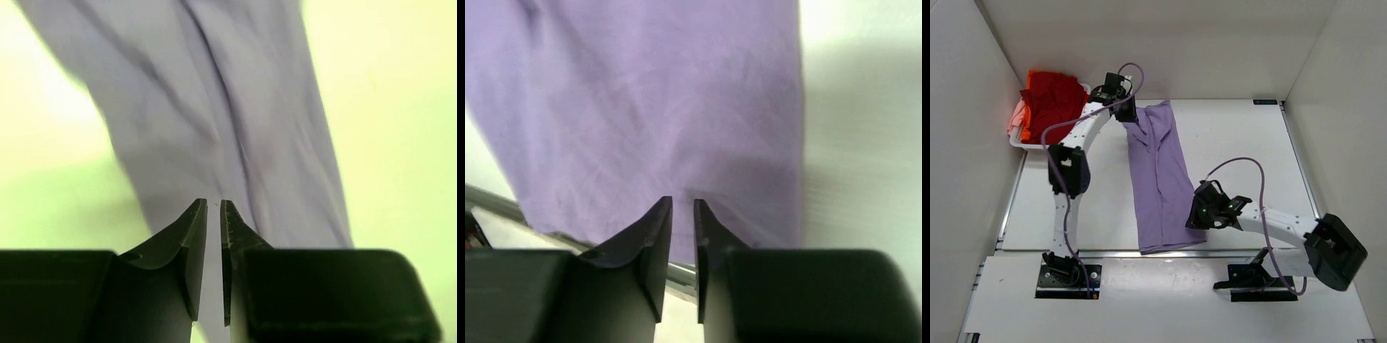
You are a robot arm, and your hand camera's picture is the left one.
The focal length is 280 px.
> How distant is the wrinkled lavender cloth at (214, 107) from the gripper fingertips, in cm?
~14 cm
